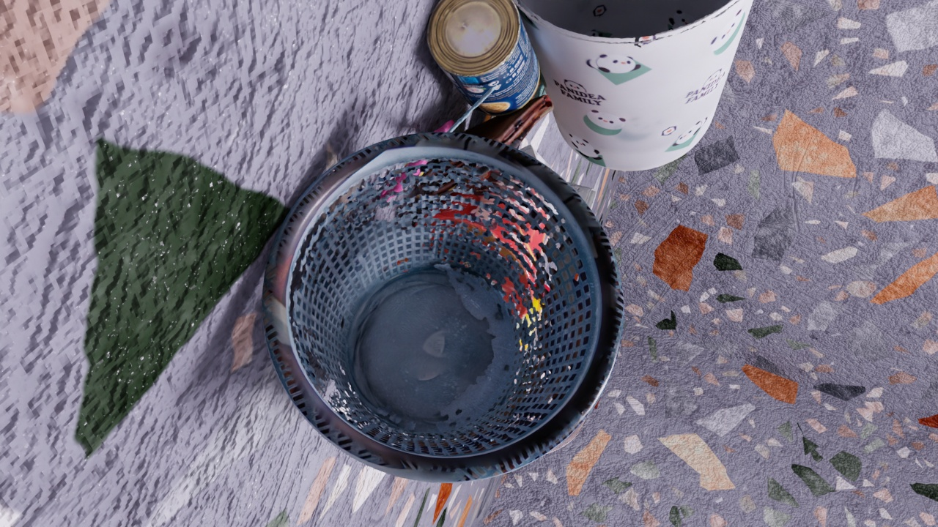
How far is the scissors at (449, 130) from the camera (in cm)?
55.0
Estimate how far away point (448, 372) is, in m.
0.781
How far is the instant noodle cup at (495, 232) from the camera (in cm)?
65.7
